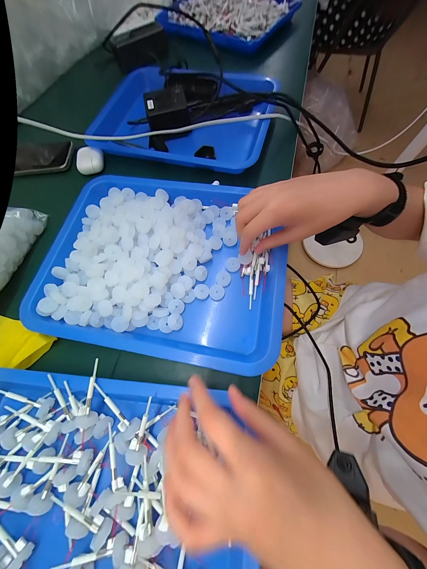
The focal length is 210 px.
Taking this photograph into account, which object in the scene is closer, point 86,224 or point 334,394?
point 86,224

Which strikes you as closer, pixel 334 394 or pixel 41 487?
pixel 41 487

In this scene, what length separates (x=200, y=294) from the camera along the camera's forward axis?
28.1cm

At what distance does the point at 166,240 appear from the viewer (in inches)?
11.13

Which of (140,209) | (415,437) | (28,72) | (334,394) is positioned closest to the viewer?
(415,437)

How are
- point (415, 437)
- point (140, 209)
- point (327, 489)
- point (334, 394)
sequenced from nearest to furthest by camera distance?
point (327, 489), point (415, 437), point (140, 209), point (334, 394)

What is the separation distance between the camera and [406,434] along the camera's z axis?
0.702ft

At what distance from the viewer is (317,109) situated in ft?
3.773

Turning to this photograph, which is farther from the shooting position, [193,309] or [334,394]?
[334,394]

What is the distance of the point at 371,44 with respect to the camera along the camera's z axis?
135.5 cm

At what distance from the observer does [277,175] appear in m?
0.533

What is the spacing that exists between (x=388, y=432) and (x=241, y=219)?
29.1 cm

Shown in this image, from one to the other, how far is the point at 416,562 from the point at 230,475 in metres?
0.166

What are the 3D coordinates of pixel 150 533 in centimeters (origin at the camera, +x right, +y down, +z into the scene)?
(-5.6, 22.3, 18.5)

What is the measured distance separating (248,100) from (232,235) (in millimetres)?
295

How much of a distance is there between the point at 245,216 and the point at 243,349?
162 mm

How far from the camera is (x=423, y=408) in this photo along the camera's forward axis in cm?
21.4

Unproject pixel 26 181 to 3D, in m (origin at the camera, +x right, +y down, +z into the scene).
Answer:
(-0.350, -0.194, 0.388)

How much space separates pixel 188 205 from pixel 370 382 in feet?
1.211

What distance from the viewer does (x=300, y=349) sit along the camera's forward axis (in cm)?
41.0

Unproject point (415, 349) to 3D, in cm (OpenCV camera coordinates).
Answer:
(23.2, 7.4, 23.7)

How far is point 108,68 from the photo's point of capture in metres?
0.495

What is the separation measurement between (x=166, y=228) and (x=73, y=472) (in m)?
0.294
